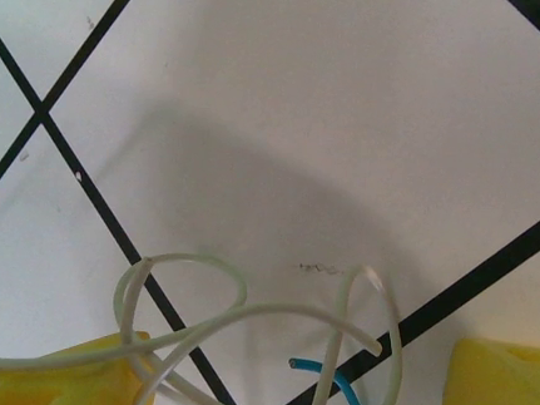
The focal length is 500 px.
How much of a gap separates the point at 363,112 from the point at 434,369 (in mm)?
47

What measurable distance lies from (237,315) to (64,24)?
0.081 metres

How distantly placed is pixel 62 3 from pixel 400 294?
0.104m

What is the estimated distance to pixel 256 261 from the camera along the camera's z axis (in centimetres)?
10.2

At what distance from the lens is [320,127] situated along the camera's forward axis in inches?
3.66

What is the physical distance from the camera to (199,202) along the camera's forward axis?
0.351ft

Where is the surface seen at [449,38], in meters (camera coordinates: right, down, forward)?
(0.030, -0.028, 0.081)

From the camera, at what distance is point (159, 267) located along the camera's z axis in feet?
0.373

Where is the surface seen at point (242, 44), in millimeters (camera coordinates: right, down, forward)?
(-6, -32, 99)

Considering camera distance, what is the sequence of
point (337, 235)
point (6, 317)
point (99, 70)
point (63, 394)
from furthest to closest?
point (6, 317)
point (99, 70)
point (337, 235)
point (63, 394)

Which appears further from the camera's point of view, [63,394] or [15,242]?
[15,242]

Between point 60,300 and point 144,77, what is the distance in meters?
0.061

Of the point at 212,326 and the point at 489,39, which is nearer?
the point at 489,39

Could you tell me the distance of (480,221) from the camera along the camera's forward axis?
0.267 feet

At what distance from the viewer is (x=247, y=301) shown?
0.104m

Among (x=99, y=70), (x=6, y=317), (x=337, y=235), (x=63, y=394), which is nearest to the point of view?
(x=63, y=394)

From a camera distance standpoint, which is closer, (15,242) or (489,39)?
(489,39)

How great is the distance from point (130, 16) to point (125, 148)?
0.030m

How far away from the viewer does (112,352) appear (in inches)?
3.27

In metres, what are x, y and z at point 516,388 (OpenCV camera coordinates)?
(0.036, 0.027, 0.071)

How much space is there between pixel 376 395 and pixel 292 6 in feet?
0.246

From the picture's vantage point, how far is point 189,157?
0.107 metres

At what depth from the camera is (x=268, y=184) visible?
9.9 cm
